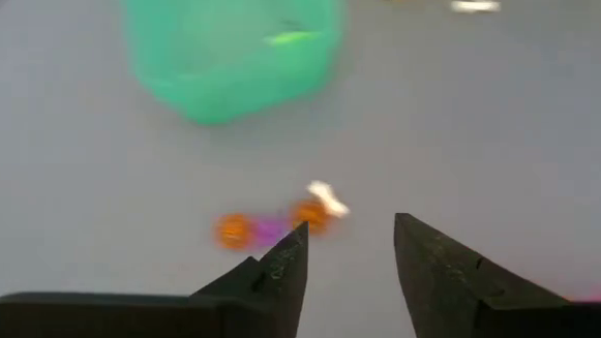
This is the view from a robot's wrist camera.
The spot at pixel (x=433, y=85) further away than the spot at pixel (x=557, y=192)? Reply YES or NO.

YES

Would the spot at pixel (x=508, y=267) be more than 400 millimeters from the camera in this shot? Reply YES or NO.

NO

The spot at pixel (x=23, y=262) or the spot at pixel (x=67, y=19): which one is farther away from the camera?

The spot at pixel (x=67, y=19)

Give the depth of the spot at pixel (x=241, y=159) relative to the camera.

241 millimeters

What is the distance between the camera and the spot at pixel (x=485, y=39)?

261 millimeters

What is the Euclidean distance between the spot at pixel (x=557, y=192) and the spot at pixel (x=23, y=262)?

358 millimeters

